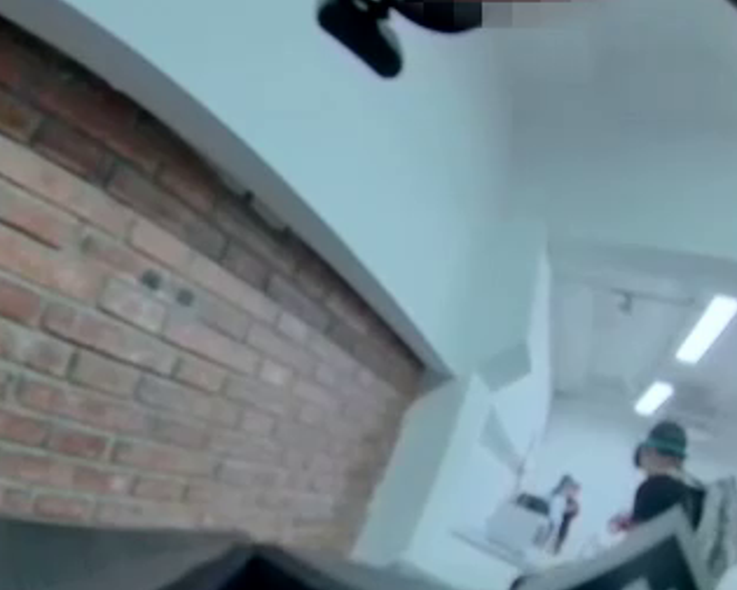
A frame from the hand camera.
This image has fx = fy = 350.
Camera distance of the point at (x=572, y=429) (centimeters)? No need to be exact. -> About 607 cm
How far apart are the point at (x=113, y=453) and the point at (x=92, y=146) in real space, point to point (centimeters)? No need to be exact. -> About 48 cm
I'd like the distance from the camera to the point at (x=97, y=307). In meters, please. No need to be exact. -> About 0.41 m
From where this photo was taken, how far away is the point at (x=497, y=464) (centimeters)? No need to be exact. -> About 306 cm
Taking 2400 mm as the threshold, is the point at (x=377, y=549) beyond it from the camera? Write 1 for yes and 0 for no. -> 0
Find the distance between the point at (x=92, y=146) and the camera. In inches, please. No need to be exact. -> About 16 in
